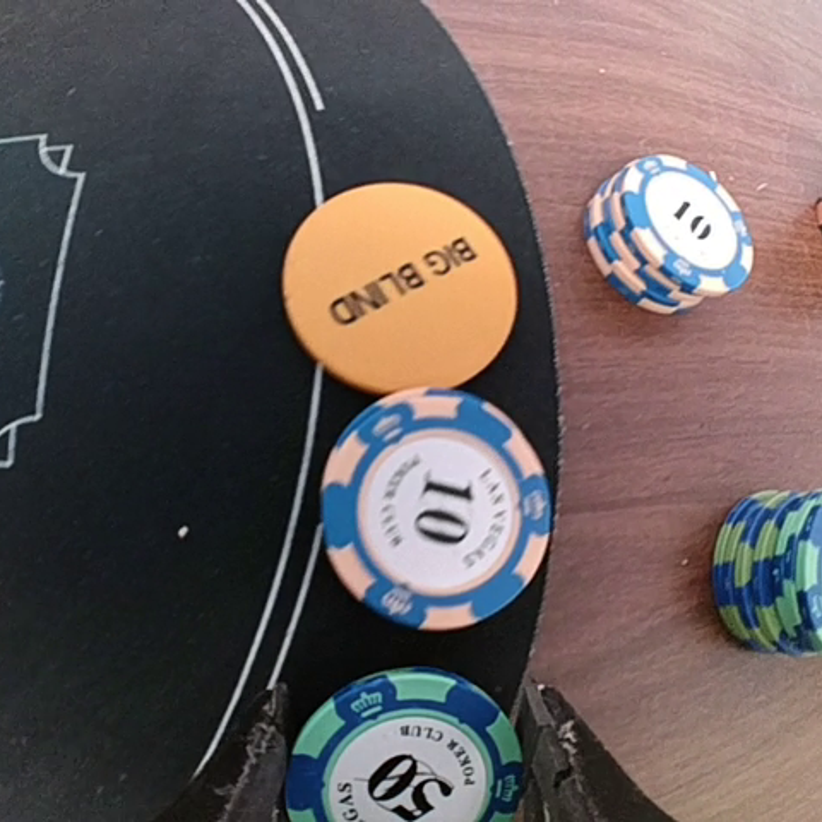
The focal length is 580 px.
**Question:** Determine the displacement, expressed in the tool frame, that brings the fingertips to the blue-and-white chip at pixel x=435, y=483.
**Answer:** right by 0.2 in, then up by 1.4 in, then forward by 0.8 in

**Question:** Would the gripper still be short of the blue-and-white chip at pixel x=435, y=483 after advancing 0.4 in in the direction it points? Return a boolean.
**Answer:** true

